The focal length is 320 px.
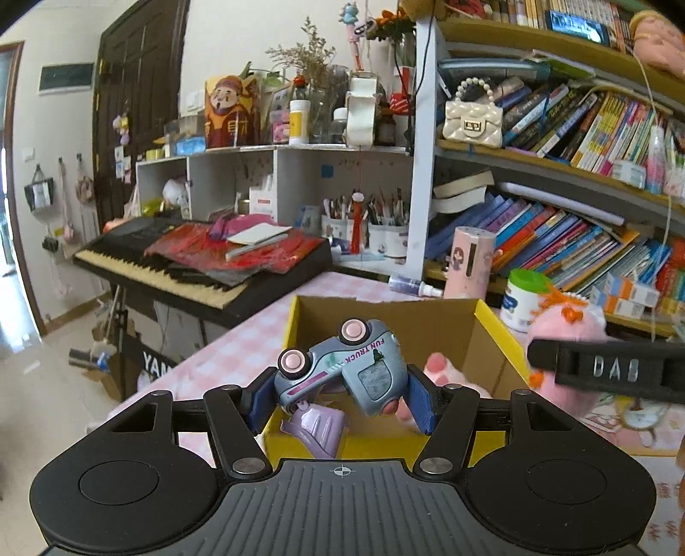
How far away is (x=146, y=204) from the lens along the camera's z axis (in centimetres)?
113.1

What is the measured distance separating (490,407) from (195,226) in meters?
0.940

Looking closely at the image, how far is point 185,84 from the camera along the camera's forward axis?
1.104m

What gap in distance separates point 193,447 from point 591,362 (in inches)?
13.72

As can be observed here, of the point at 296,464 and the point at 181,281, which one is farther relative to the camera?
the point at 181,281

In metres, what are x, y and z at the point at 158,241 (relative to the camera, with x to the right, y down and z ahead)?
(-0.546, -0.157, 0.817)

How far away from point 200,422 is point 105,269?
3.068ft

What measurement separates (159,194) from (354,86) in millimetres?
1039

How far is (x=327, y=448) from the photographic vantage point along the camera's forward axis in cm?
11.6

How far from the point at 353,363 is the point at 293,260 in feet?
1.837

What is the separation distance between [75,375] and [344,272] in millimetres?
1661

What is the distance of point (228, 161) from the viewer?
1077mm

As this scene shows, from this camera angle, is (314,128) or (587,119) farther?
(314,128)

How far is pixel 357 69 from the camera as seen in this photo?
73.0 cm

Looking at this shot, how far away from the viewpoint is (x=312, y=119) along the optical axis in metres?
0.761

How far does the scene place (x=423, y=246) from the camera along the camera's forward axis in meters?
0.654

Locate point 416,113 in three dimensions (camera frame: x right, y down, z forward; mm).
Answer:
(143, -363, 553)

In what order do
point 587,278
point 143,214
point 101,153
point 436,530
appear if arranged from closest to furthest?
1. point 436,530
2. point 587,278
3. point 143,214
4. point 101,153

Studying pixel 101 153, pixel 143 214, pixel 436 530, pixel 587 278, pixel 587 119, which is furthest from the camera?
pixel 101 153

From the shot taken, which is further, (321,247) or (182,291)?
(321,247)

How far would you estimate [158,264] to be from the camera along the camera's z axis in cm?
72.7

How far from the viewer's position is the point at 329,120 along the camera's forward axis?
30.24 inches

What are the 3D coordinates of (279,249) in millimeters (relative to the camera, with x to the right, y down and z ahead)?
(-145, -102, 697)
